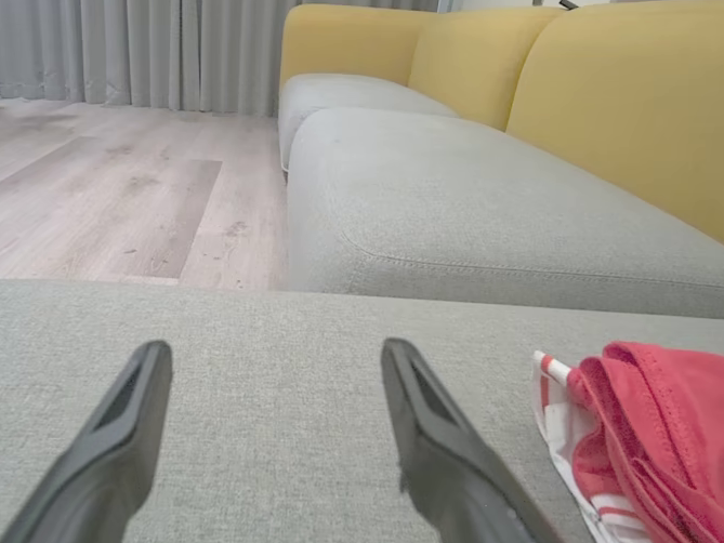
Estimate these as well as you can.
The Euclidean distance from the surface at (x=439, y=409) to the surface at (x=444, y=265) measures 0.5 m.
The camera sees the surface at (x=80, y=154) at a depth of 2.1 m.
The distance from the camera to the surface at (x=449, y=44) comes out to 2.2 m.
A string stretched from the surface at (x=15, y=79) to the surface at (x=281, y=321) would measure 3.7 m.
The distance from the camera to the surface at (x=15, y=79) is 3.1 m.
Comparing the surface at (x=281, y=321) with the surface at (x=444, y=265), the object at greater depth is the surface at (x=444, y=265).
